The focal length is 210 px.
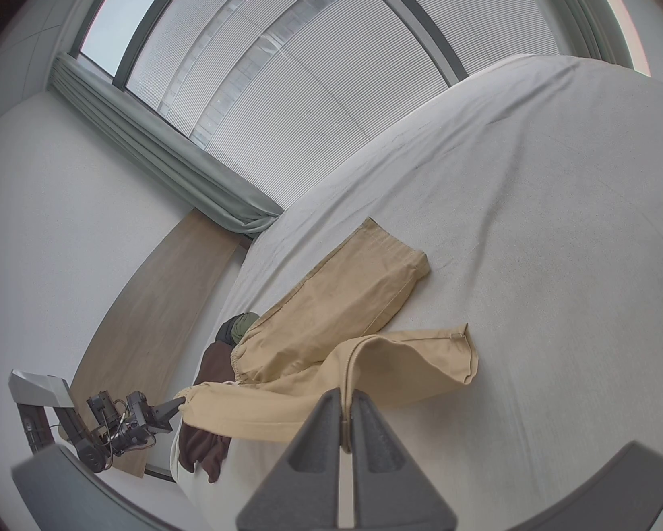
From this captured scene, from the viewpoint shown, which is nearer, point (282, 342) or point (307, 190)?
point (282, 342)

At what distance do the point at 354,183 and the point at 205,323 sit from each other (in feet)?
3.342

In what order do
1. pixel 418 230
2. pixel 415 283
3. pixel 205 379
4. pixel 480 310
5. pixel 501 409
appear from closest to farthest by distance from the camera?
1. pixel 501 409
2. pixel 480 310
3. pixel 415 283
4. pixel 418 230
5. pixel 205 379

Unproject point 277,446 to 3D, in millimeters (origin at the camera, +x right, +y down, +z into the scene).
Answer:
(-91, 285, 258)

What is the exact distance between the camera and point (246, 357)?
1.377 ft

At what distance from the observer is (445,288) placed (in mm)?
231

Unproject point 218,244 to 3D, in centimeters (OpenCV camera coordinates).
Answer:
(-72.4, -14.1, 126.0)

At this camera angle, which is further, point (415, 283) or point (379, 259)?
point (379, 259)

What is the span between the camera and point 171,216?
1.133m

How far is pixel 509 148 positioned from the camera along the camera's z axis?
0.273 metres

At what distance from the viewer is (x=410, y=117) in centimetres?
80.2

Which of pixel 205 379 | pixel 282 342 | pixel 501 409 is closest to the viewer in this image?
pixel 501 409

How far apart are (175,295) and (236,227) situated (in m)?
0.579

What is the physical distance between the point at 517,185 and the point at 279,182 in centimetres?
131.8

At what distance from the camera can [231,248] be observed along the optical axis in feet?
4.322

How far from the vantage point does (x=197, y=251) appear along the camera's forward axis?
3.710 feet

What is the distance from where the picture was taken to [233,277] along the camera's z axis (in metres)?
1.308

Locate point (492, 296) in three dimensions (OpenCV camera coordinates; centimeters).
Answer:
(16.9, 3.1, 18.2)

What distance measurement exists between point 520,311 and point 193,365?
1185mm

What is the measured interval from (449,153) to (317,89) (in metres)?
0.956

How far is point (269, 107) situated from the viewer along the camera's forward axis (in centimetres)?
101.7

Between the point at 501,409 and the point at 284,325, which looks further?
the point at 284,325

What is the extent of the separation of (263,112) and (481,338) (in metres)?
1.396
